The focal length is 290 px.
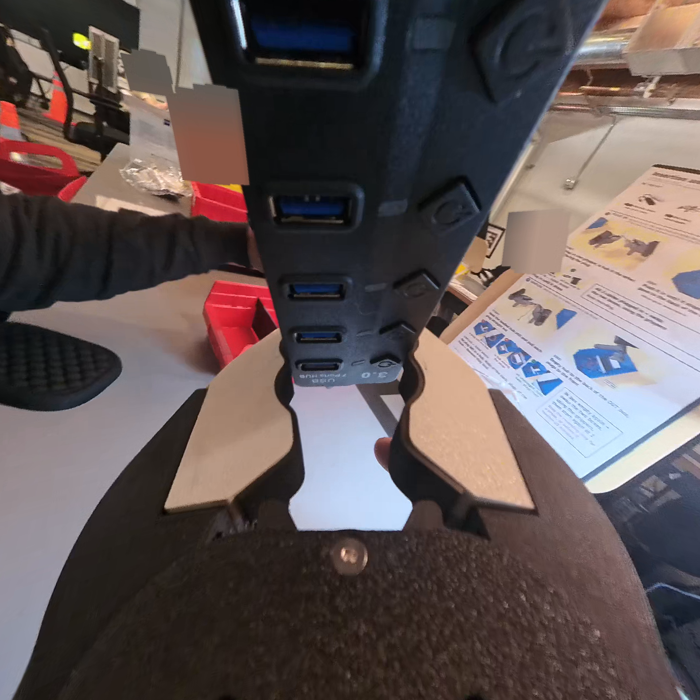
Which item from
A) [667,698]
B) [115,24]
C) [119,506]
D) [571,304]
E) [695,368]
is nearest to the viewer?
[667,698]

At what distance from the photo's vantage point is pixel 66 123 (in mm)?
2420

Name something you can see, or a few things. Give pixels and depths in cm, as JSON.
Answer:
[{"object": "long black hub", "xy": [352, 212], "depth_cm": 5.7}, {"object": "dark sleeve", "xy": [113, 250], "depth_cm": 35.6}]

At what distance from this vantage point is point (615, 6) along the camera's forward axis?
3048mm

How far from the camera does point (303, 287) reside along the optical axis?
0.08 metres

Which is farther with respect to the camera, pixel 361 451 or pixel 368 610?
pixel 361 451

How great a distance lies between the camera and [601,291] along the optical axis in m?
0.44

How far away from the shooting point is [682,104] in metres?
3.09

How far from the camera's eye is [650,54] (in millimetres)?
2230

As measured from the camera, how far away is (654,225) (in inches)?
17.33

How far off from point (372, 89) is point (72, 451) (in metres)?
0.46

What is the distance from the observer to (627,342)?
0.40m

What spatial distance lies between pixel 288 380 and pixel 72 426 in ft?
1.34

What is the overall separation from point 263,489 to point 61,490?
1.247ft

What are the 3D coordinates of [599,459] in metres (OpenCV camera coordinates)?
(0.317, 0.139, 0.372)

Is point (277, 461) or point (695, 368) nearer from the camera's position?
point (277, 461)

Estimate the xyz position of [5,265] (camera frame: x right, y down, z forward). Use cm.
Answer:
(-36.6, -9.0, 31.2)

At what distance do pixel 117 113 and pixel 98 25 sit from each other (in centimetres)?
325.0
